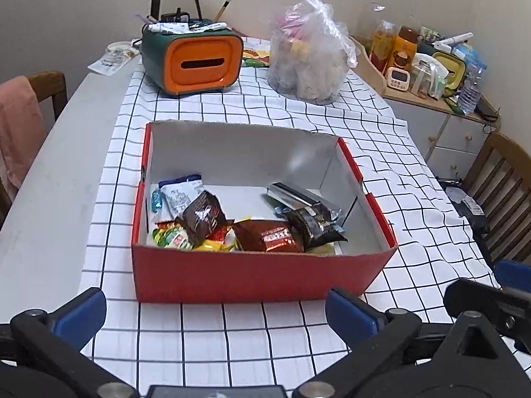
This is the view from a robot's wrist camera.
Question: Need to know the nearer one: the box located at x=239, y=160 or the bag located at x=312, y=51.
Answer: box

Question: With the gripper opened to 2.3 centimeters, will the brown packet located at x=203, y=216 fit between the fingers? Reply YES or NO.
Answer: NO

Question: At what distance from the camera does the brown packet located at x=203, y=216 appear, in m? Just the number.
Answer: 0.39

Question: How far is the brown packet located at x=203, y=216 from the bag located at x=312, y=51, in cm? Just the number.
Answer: 52

